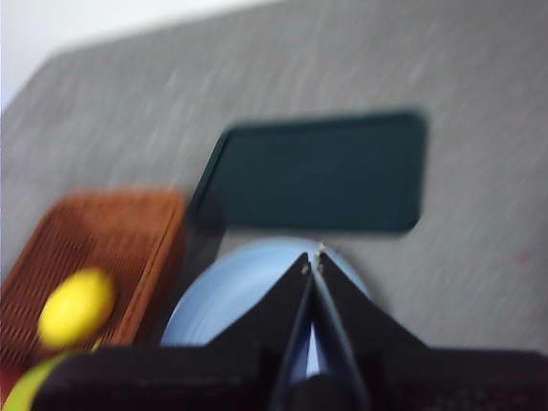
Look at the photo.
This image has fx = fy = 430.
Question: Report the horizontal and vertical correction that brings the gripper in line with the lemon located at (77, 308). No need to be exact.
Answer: 9in left; 8in down.

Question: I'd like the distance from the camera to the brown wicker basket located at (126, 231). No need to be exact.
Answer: 20in.

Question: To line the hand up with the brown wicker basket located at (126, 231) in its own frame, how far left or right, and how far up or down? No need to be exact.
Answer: 9in left; 6in down.

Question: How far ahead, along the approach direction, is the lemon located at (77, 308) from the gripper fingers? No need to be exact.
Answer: 10in.

